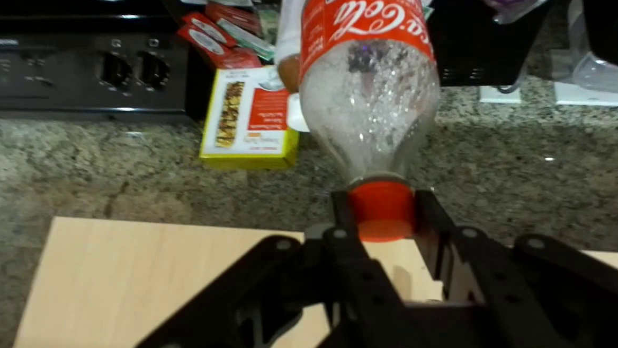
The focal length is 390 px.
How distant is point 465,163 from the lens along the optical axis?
65.5cm

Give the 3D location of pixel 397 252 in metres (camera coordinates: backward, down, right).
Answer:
(-0.326, 0.066, 0.075)

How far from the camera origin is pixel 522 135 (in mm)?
662

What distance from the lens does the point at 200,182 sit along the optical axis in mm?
706

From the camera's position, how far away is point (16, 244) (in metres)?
0.719

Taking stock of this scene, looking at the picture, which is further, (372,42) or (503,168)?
(503,168)

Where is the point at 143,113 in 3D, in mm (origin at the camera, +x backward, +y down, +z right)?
(-683, -105, -289)

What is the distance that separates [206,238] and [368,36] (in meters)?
0.245

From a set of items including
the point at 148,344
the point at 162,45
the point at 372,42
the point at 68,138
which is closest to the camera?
the point at 148,344

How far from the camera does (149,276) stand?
13.75 inches

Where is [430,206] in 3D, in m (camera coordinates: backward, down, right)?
(-0.152, 0.013, 0.048)

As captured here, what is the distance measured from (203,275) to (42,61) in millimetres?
625

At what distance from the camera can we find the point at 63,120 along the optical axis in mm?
765

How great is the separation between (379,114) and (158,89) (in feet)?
1.957

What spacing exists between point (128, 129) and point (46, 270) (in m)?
0.451

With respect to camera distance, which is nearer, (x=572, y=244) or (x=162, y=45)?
(x=572, y=244)

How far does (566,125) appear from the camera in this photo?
0.661 metres

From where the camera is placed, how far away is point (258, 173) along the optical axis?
69.6cm

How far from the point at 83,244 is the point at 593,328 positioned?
39.6 cm

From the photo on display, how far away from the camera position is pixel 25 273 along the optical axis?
697 mm

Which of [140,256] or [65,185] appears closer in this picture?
[140,256]

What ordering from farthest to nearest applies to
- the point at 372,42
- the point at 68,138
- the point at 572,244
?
the point at 68,138, the point at 572,244, the point at 372,42

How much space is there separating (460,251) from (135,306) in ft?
1.026
